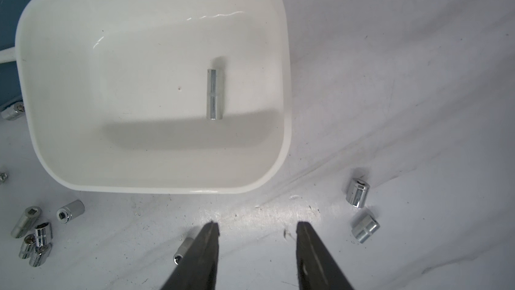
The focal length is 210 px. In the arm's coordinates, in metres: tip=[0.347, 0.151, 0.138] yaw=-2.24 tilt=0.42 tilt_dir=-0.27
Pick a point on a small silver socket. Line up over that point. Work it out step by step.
Small silver socket: at (44, 227)
Going straight down, the gripper lands at: (273, 182)
Gap right in the image ≈ -0.322 m
Gap up in the image ≈ -0.109 m
Image right, in the arm's axes = (cos(yaw), sin(yaw)) = (cos(-2.24), sin(-2.24)) = (-0.620, -0.784)
Image up, in the arm's axes = (-sin(yaw), cos(yaw)) = (0.784, -0.620)
Move = gap right × image right + gap up × image up = -0.322 × (-0.620, -0.784) + (-0.109) × (0.784, -0.620) = (0.114, 0.320) m
Goal = tip + move = (0.347, 0.151) + (0.114, 0.320) = (0.461, 0.471) m
Length of the move = √(0.114² + 0.320²) = 0.340 m
Lined up to begin with (within 0.02 m)? 0.340 ≥ 0.02, so no
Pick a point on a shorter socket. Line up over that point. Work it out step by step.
Shorter socket: at (73, 210)
Going straight down, the gripper lands at: (273, 182)
Gap right in the image ≈ -0.265 m
Gap up in the image ≈ -0.077 m
Image right, in the arm's axes = (cos(yaw), sin(yaw)) = (cos(-2.24), sin(-2.24)) = (-0.620, -0.784)
Image up, in the arm's axes = (-sin(yaw), cos(yaw)) = (0.784, -0.620)
Move = gap right × image right + gap up × image up = -0.265 × (-0.620, -0.784) + (-0.077) × (0.784, -0.620) = (0.104, 0.256) m
Goal = tip + move = (0.347, 0.151) + (0.104, 0.256) = (0.451, 0.407) m
Length of the move = √(0.104² + 0.256²) = 0.276 m
Lined up to begin with (within 0.02 m)? 0.276 ≥ 0.02, so no
